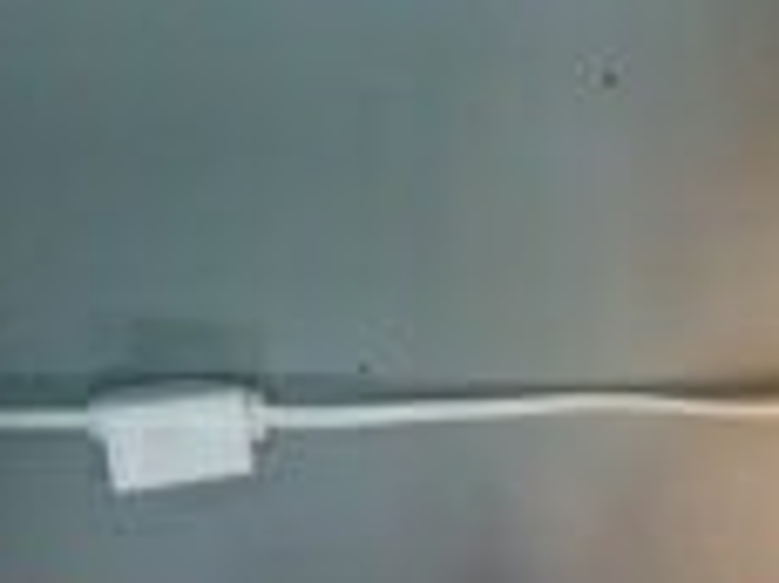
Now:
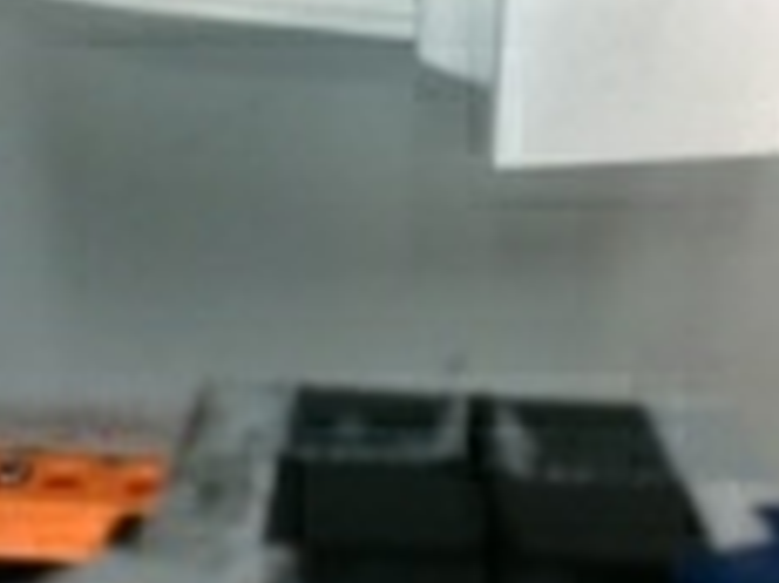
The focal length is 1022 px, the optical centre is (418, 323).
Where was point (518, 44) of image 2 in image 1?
[113, 441]
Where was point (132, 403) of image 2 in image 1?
out of view
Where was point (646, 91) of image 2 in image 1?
[174, 454]
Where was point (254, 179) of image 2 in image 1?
[27, 484]
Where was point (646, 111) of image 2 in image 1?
[176, 462]
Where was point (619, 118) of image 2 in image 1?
[165, 465]
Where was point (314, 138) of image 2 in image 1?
[54, 464]
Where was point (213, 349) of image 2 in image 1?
[18, 566]
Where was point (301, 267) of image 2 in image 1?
[57, 523]
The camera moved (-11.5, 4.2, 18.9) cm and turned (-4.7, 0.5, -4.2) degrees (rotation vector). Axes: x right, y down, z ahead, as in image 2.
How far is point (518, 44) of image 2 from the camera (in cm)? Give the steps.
In image 1: (113, 441)
Lens distortion: small
Corrected for the turn = (113, 441) rotated by (4.7, -0.5, 4.2) degrees = (100, 334)
Shift in x = 100 - 518 = -418 px
Pixels from centre = 100 - 418 = -318 px
Depth = (focal length · move right - pixels from centre · move ahead) / shift = (1022 · (-11.5) - (-318) · 18.9) / (-418) = (-11753 - (-6010.2)) / (-418) = -5742.8 / (-418) = 13.7 cm
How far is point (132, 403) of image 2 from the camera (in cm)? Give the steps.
In image 1: out of view, so can't triangulate
Depth by eye ≈ 19.9 cm
